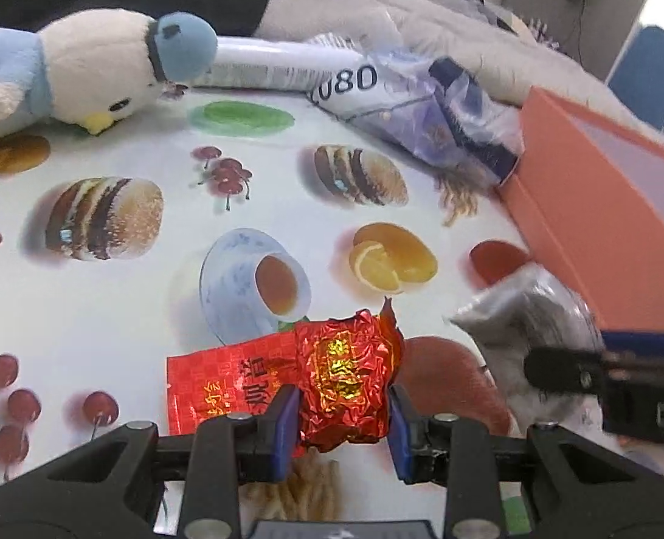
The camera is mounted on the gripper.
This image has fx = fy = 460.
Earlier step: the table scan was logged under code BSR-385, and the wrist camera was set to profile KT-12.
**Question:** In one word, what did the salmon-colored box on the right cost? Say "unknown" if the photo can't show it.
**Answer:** Unknown

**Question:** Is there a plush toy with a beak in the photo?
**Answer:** Yes, there is.

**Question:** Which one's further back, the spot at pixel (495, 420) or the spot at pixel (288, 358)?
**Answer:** the spot at pixel (495, 420)

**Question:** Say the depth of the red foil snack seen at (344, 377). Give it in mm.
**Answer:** approx. 153 mm

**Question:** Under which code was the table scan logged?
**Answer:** The table scan was logged under code BSR-385.

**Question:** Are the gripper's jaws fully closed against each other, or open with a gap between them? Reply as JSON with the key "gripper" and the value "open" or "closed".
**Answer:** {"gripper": "open"}

